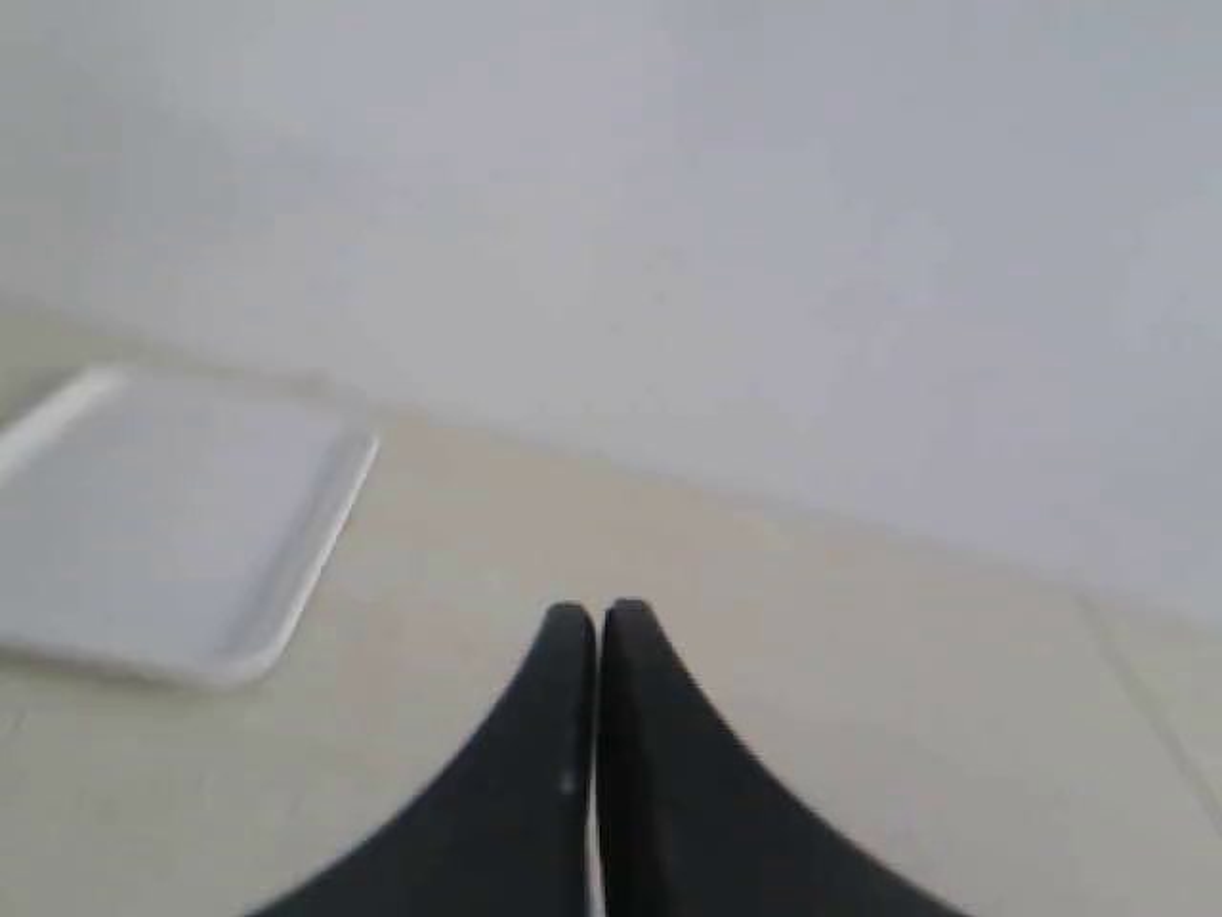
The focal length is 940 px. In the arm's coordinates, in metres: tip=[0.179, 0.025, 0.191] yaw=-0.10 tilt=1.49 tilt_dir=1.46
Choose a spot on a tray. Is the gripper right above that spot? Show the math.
Tray: pixel (163, 518)
Going straight down, the gripper lands: below the picture
Offset right in the picture ≈ -0.177 m
Offset up in the picture ≈ 0.305 m
Picture right, in the arm's axes = (cos(yaw), sin(yaw)) = (cos(-0.10), sin(-0.10)) = (0.995, -0.100)
Picture up, in the arm's axes = (-sin(yaw), cos(yaw)) = (0.100, 0.995)
Move = offset right × picture right + offset up × picture up = -0.177 × (0.995, -0.100) + 0.305 × (0.100, 0.995) = (-0.146, 0.321) m
New position = tip + move = (0.179, 0.025) + (-0.146, 0.321) = (0.033, 0.346) m
Distance to move = √((-0.146)² + 0.321²) = 0.353 m
Lined up (within 0.02 m)? 0.353 ≥ 0.02, so no
